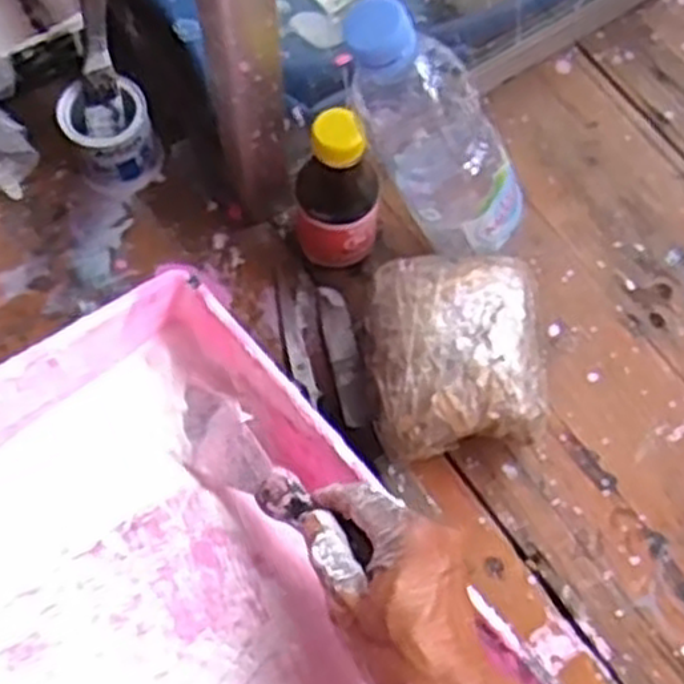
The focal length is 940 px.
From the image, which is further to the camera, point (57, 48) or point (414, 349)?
point (57, 48)

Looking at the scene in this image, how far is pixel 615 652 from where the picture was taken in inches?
22.03

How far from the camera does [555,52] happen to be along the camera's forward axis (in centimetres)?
69.9

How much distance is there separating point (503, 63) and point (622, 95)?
0.098 m

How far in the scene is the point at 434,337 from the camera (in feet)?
1.792

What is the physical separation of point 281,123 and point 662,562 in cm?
35.5

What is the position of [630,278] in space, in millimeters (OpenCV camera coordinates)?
(199, -44, 643)

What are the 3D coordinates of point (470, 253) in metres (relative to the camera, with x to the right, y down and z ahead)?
(0.081, -0.056, 0.591)

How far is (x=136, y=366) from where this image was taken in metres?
0.587

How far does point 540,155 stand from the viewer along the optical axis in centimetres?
68.0

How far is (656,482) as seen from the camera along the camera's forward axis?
0.594 metres

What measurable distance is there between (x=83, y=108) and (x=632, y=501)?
0.439 metres

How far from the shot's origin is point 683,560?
0.580m

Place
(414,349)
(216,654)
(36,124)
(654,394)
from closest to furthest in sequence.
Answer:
(216,654), (414,349), (654,394), (36,124)

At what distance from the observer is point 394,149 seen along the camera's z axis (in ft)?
1.630

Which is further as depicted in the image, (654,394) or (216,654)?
(654,394)

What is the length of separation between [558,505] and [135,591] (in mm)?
262

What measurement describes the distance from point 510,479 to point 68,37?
42.6cm

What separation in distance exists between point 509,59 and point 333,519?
14.89 inches

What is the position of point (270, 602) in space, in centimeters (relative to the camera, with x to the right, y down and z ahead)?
(-3.8, 14.0, 51.1)

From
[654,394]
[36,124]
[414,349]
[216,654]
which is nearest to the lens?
[216,654]

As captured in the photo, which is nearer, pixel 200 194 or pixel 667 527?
pixel 667 527

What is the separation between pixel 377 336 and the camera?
0.558 metres
